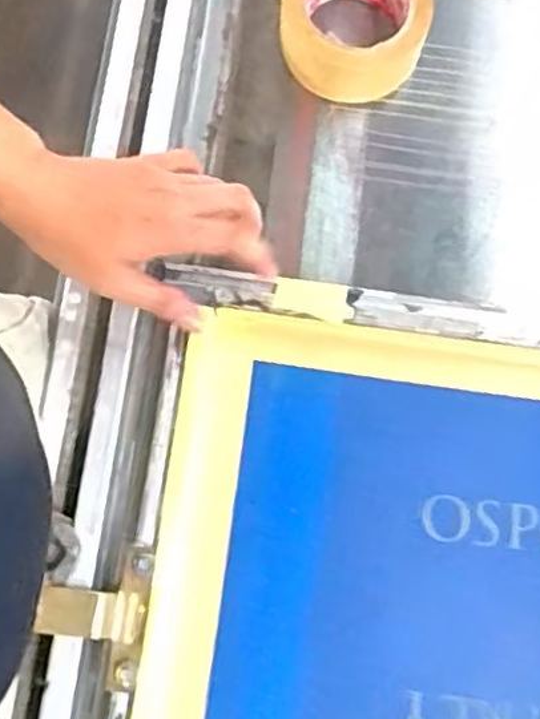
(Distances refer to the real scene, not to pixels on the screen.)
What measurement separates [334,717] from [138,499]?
0.180 metres

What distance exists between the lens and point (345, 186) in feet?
1.974

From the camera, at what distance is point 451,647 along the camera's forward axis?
1.734 feet

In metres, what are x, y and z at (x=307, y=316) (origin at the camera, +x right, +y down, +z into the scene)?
(0.025, -0.029, 0.550)

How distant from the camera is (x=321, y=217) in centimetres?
59.6

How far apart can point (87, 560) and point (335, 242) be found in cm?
27.4

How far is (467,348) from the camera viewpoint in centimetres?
56.3

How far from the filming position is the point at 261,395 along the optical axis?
56.3 centimetres

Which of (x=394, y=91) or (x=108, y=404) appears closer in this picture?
(x=108, y=404)

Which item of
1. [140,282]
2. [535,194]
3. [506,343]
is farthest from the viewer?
[535,194]

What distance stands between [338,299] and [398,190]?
11.0 centimetres

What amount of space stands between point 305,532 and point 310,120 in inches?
37.07

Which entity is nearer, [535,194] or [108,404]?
[108,404]

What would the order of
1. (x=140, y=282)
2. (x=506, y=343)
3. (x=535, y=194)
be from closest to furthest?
1. (x=140, y=282)
2. (x=506, y=343)
3. (x=535, y=194)

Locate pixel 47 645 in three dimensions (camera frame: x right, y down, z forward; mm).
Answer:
(-136, 174, 511)

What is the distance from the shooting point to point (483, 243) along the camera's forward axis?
0.589 meters

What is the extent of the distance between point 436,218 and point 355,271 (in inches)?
2.92

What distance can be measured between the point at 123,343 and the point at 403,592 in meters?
0.243

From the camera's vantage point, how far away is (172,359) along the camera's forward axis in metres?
0.539

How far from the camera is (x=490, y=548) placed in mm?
541

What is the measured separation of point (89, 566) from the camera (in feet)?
1.669

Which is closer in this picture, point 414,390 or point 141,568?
point 141,568

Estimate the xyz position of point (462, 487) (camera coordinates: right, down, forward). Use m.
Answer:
(0.128, 0.084, 0.549)
